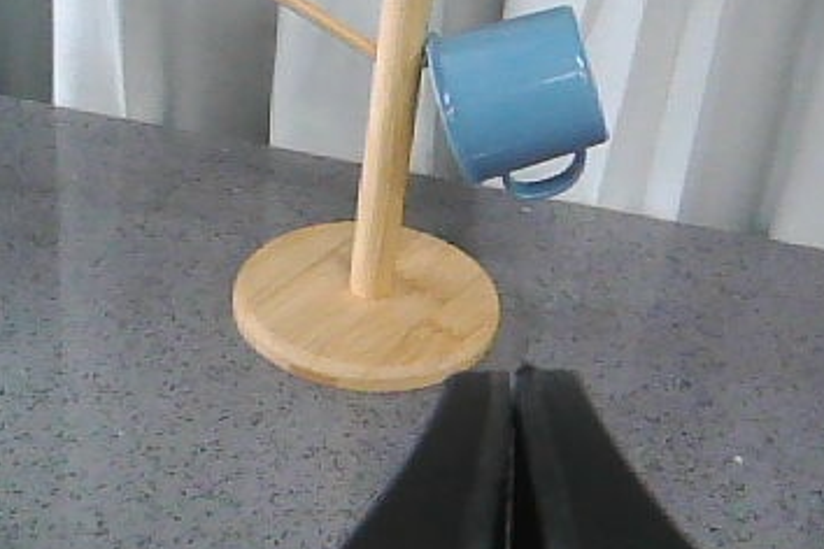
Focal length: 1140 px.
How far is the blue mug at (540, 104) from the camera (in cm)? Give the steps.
Real size ≈ 6.8 cm
Opposite edges: (444, 127), (596, 91)
Apparent size = √((596 − 444)² + (127 − 91)²) = 156 px
Depth = focal length × real size ÷ apparent size = 1140 × 6.8 ÷ 156 = 49.7 cm
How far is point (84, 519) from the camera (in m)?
0.428
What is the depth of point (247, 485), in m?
0.456
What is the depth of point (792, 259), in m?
0.681
